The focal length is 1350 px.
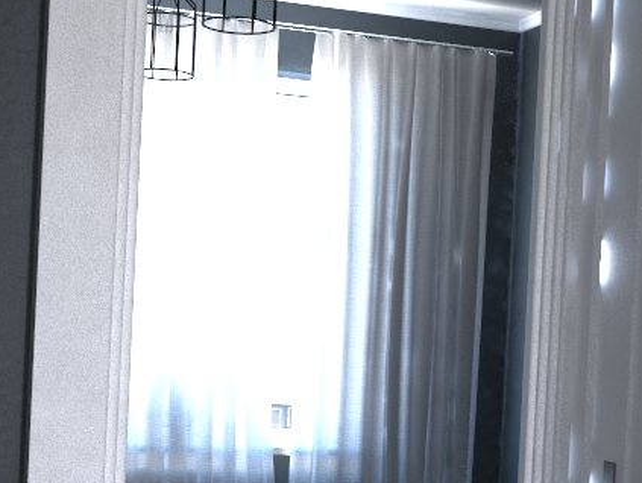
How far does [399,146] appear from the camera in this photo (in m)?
6.45

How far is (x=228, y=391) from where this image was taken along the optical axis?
19.8ft

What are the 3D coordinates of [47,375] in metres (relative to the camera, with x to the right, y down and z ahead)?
(-0.27, 0.14, 1.35)

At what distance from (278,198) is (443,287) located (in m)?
0.94

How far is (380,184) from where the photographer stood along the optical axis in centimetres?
639

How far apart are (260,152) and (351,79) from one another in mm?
581

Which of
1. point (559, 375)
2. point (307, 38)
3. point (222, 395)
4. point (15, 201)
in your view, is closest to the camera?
point (15, 201)

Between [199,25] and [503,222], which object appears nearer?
[199,25]

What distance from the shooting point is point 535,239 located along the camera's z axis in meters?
2.63

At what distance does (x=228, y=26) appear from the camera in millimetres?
6208

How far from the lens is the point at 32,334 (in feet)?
4.47

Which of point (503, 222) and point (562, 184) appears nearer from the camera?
point (562, 184)

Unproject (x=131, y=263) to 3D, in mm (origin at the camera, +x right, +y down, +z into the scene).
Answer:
(-198, 24, 1412)

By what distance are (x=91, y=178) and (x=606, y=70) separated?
146 centimetres

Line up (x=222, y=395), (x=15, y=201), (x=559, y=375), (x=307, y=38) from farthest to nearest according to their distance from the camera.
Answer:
(x=307, y=38) > (x=222, y=395) > (x=559, y=375) > (x=15, y=201)

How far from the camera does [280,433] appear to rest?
6.61m

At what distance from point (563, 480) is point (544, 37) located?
865 millimetres

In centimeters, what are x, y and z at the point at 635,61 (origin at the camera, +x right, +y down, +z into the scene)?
(58, -33, 251)

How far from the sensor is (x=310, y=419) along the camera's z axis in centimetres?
624

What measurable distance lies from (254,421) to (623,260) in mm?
3781

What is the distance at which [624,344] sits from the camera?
8.07 feet

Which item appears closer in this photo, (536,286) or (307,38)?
(536,286)

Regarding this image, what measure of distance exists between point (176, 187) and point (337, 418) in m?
1.31
